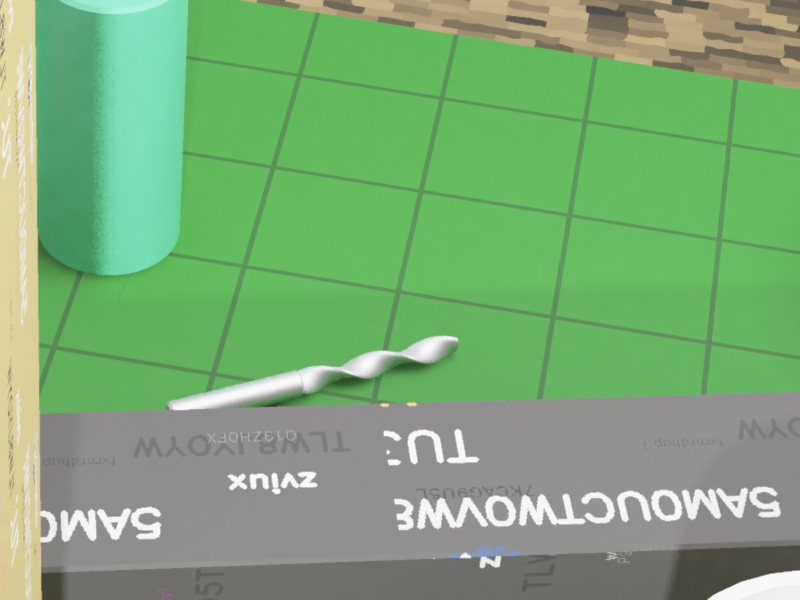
* **pixel (385, 366) distance from viewpoint:** 635 mm
* **pixel (411, 347) camera range:** 639 mm
* **measured distance pixel (385, 366) to pixel (105, 475):** 98 mm
* **distance camera to pixel (105, 475):** 557 mm
* **pixel (661, 505) to pixel (411, 347) straight line:** 96 mm
* **distance camera to pixel (666, 403):** 585 mm
* **pixel (661, 505) camera depth:** 564 mm
